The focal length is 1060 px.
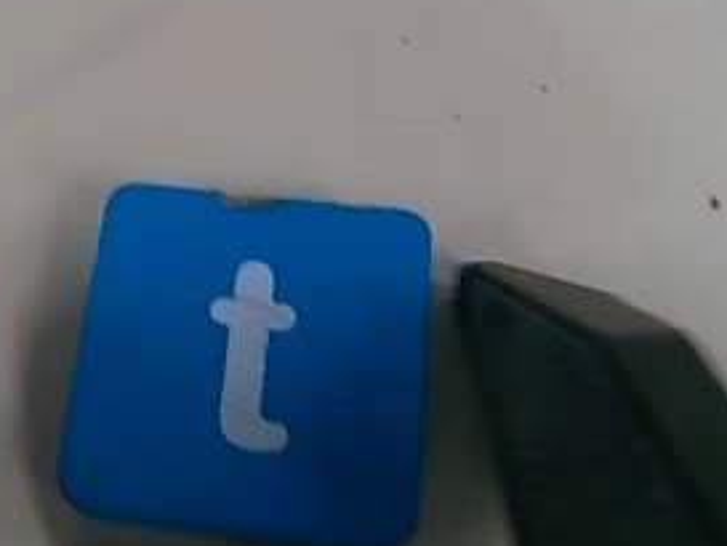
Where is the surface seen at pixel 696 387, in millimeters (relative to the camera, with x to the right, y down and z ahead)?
(23, 8, 78)

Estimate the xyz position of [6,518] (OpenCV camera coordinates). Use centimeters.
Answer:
(-3.6, 2.5, 10.2)

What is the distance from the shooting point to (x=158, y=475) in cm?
9.3

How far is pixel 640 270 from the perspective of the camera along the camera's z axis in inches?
4.70

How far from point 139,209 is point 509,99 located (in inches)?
1.81

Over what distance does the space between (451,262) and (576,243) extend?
1.4 centimetres

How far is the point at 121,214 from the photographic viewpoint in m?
0.101

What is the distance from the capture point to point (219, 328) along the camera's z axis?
0.099 metres

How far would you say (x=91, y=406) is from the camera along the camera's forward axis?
95 millimetres

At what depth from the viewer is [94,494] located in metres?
0.092

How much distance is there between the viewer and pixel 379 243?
0.104 meters

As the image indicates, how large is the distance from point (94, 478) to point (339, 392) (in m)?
0.024

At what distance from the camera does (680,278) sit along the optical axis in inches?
4.72

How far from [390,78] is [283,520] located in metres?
0.053

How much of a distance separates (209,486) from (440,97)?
0.053 meters

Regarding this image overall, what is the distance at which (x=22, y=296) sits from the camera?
0.109 metres

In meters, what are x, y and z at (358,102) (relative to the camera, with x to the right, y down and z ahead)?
(-0.001, -0.019, 0.121)

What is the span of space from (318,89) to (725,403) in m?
0.060
